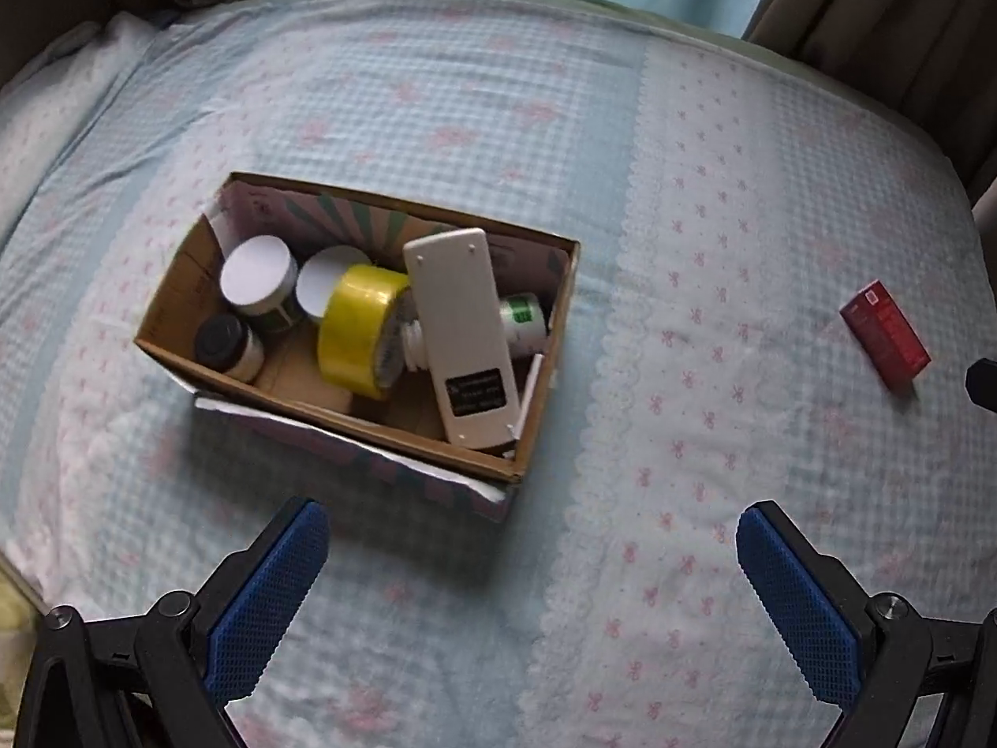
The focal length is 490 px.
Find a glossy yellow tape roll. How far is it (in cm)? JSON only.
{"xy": [358, 328], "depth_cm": 31.1}
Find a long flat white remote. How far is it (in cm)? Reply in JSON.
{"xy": [461, 332], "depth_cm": 33.7}
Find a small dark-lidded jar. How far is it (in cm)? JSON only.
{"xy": [224, 340], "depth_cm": 34.1}
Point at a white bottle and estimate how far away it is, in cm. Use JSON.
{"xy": [524, 320], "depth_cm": 36.2}
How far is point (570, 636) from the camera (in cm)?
32.2
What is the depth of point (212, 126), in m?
0.51
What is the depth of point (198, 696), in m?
0.04
